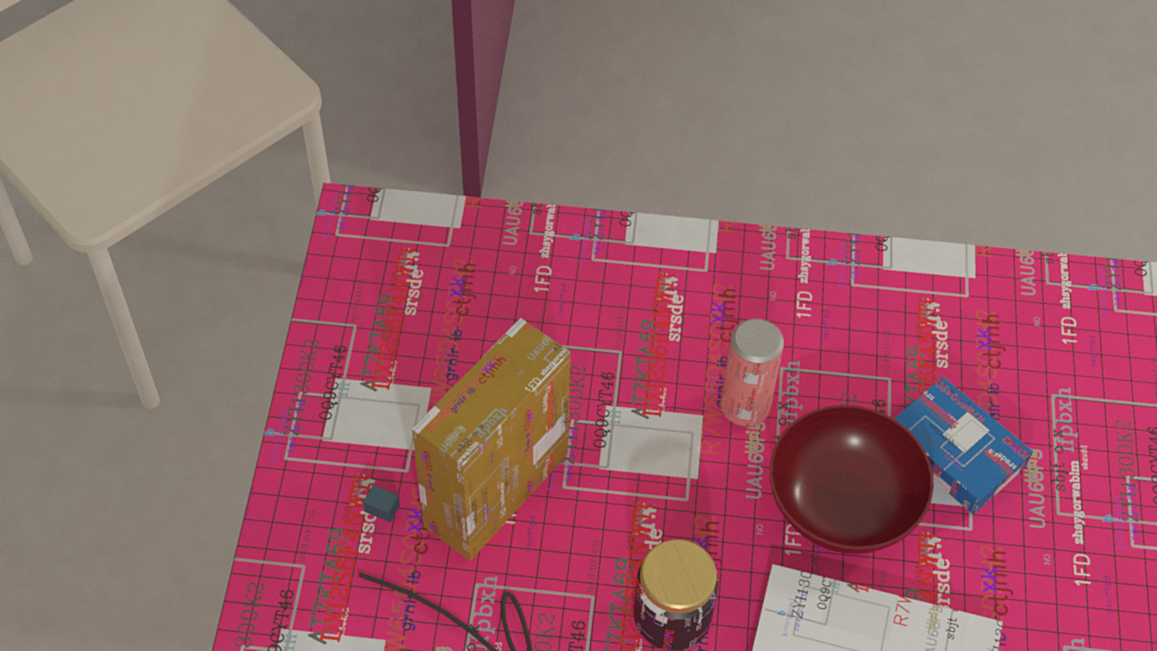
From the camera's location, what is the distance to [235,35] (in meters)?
2.708

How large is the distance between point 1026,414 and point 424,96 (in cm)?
163.8

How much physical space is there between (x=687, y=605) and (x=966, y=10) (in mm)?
2041

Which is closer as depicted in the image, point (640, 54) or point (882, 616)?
point (882, 616)

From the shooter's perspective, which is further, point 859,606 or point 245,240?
point 245,240

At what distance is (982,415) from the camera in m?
1.855

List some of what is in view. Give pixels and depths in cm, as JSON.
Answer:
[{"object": "can", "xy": [751, 372], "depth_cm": 178.6}, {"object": "box", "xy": [493, 438], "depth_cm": 164.9}]

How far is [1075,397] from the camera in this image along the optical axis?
6.254ft

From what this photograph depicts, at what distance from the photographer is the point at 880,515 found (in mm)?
1818

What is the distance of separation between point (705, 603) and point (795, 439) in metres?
0.238

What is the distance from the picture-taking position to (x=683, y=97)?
3.257 meters

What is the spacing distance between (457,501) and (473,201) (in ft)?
1.525

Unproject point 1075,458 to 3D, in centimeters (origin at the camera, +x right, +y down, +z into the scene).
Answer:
(52.3, 14.0, 186.5)

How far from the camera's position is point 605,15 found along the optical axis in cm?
336.8

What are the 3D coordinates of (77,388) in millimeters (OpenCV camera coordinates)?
(-818, 103, 2891)

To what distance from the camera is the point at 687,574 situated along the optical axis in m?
1.674

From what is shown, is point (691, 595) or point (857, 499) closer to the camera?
point (691, 595)

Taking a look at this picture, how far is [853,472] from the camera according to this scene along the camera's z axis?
6.057ft
